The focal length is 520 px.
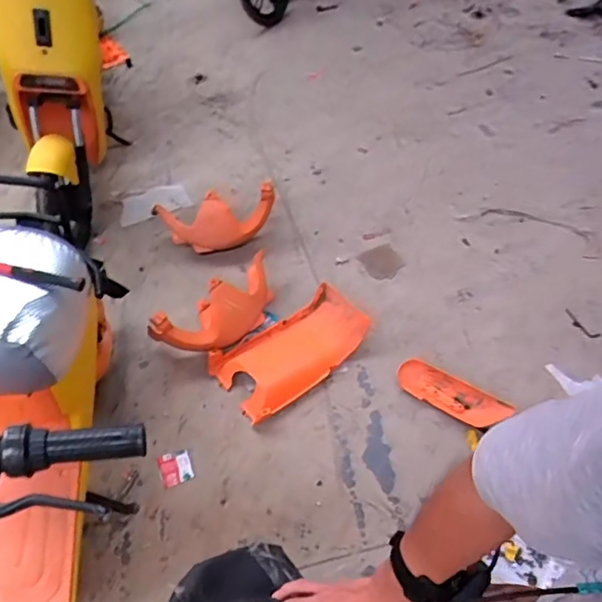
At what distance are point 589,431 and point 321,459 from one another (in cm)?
118.8

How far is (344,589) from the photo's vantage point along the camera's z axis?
557 mm

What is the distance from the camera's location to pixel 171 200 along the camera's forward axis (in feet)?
7.211

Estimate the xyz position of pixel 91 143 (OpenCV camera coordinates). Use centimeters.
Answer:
(-77.1, -56.7, 196.3)

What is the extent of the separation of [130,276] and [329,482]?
1.090 m

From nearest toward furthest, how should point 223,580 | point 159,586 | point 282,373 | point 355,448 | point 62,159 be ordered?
1. point 223,580
2. point 159,586
3. point 355,448
4. point 282,373
5. point 62,159

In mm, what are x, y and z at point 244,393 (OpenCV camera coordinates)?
(-175, 289, 1575)

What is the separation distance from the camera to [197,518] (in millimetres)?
1331

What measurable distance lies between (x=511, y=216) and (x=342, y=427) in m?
1.220

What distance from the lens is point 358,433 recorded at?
1475 millimetres

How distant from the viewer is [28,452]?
0.492m

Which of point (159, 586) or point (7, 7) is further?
point (7, 7)

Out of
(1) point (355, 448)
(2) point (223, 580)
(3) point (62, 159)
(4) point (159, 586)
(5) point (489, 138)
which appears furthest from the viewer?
(5) point (489, 138)

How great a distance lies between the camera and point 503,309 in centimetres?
177.8

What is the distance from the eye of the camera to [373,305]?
1.753m

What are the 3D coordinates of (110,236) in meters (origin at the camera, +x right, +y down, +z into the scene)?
(-0.786, -0.258, 2.164)

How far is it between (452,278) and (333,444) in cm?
78.2

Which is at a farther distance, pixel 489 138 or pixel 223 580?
pixel 489 138

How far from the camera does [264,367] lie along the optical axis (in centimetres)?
157.7

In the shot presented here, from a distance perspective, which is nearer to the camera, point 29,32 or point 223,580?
point 223,580

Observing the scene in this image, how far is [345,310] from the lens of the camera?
161.9 centimetres

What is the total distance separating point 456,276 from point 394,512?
2.958ft

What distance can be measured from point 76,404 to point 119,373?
1.045ft
